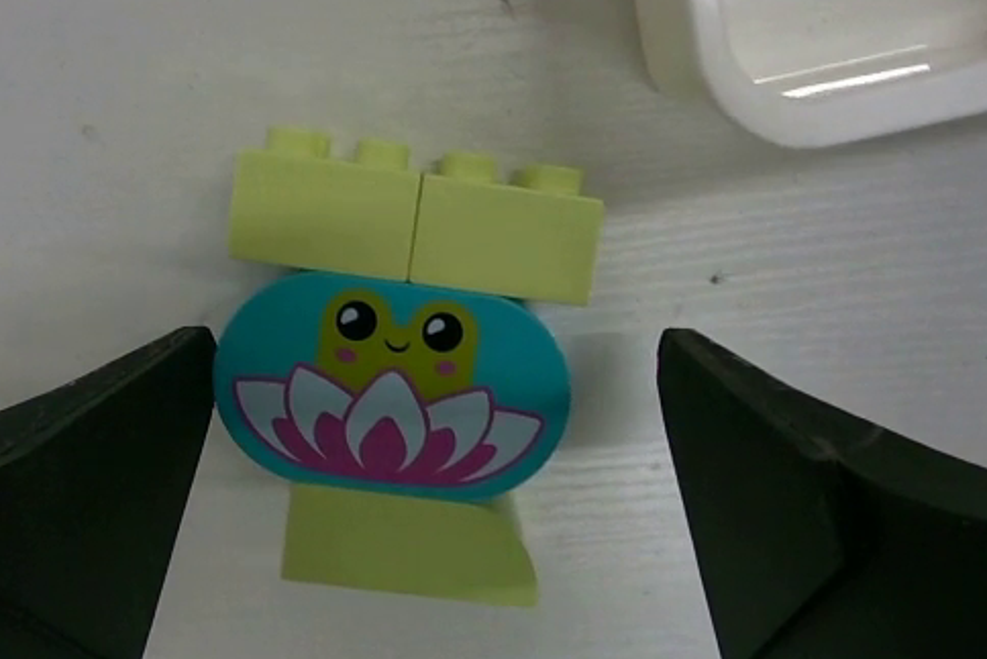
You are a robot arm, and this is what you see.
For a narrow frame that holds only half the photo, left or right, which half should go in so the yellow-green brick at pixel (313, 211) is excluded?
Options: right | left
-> right
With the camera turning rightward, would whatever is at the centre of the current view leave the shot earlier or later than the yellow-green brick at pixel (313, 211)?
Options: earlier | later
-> later
